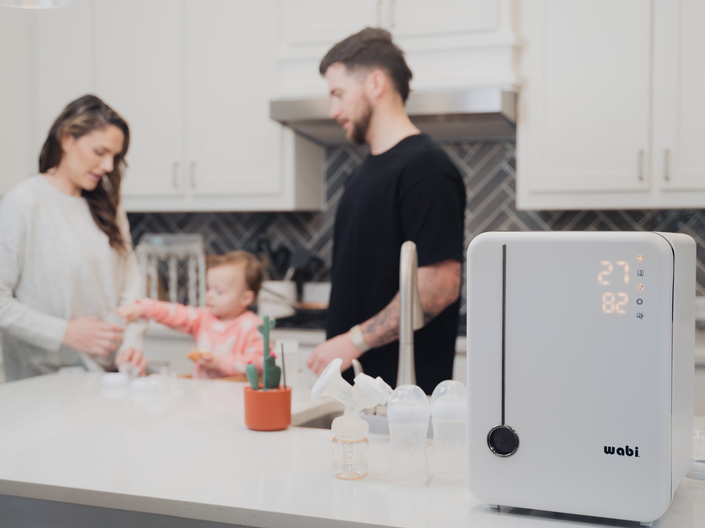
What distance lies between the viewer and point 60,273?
5.94 feet

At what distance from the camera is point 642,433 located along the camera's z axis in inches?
29.6

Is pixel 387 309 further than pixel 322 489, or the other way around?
pixel 387 309

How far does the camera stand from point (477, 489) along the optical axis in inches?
31.9

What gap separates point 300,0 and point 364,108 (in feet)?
3.84

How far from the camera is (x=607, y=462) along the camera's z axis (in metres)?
0.77

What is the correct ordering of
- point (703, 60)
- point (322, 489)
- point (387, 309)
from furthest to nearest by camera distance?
point (703, 60) → point (387, 309) → point (322, 489)

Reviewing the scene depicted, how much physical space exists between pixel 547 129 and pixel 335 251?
1109 mm

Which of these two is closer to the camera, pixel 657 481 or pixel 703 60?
pixel 657 481

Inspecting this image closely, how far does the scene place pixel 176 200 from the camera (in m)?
3.00

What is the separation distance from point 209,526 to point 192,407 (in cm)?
37

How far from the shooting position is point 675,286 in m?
0.75

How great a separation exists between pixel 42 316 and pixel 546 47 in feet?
6.21

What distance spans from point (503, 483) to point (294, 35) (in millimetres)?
2289

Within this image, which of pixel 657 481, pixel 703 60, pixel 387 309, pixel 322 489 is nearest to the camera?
pixel 657 481

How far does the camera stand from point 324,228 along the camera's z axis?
10.3 ft

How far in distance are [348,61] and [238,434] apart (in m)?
1.02

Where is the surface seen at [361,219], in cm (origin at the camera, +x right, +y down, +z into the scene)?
(2, -11, 173)

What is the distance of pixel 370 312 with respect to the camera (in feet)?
5.81

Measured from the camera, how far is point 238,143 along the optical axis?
290cm

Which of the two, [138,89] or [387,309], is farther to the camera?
[138,89]

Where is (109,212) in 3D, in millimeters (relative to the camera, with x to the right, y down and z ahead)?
(-675, -143, 1931)

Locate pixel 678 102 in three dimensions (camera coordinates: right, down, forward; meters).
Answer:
(1.11, -0.55, 2.41)
